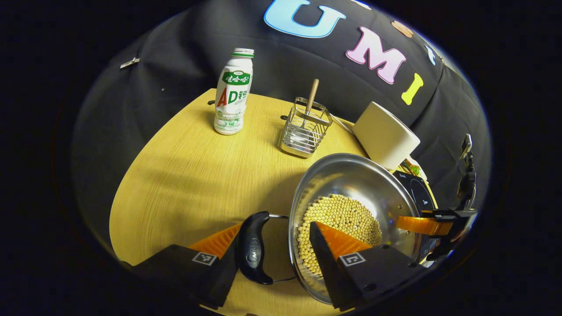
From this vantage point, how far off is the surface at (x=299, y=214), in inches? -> The surface at (x=299, y=214) lies at roughly 7.4 in from the camera.
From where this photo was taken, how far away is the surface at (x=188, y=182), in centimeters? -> Along the camera's viewing axis, the surface at (x=188, y=182) is 17.0 cm out.
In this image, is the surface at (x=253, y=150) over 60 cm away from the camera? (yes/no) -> no
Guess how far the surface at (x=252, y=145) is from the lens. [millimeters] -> The distance between the lens and the surface at (x=252, y=145) is 275 mm.
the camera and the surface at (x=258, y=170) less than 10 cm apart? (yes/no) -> no
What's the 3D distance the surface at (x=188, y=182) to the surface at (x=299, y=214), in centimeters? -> The estimated distance from the surface at (x=299, y=214) to the surface at (x=188, y=182) is 16.8 cm.
